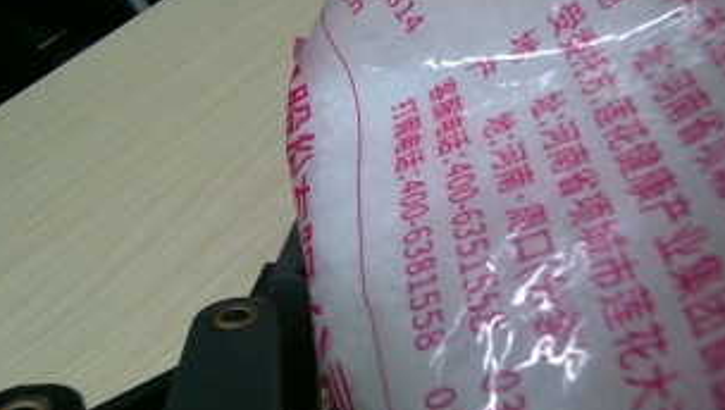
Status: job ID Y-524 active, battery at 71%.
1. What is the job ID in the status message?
The job ID is Y-524.
2. Tell me the distance from the viewpoint to the bag at [611, 225].
Seen from the camera, the bag at [611, 225] lies at a depth of 0.061 m.
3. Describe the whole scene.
A shiny, clear plastic bag with white contents and reddish-pink Chinese printing fills the right side of the view. Behind it is a pale wood-grain surface, and black mechanical parts with metal-ringed holes show along the bottom left. The top left corner is dark.
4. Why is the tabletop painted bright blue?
The tabletop isn't blue; it is a pale, light wood colour with visible grain.
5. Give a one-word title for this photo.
Packaging
6. Give me the depth of the spot at [351, 389].
From the viewpoint of this photo, the spot at [351, 389] is 0.073 m away.
